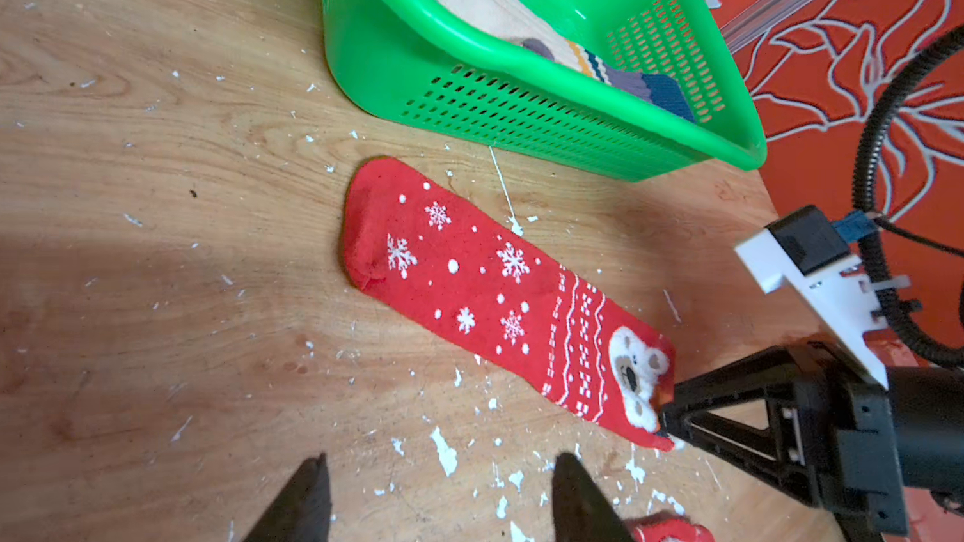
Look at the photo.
- How far ahead along the tool axis is the red snowflake sock near (430, 257) from the TCP, in millimeters? Roughly is fine. Spell it out.
- one hundred forty millimetres
- side-to-side offset of the red snowflake sock near (430, 257) from fingertips
Measure in millimeters. Roughly is fine. Spell it out.
- left: two millimetres
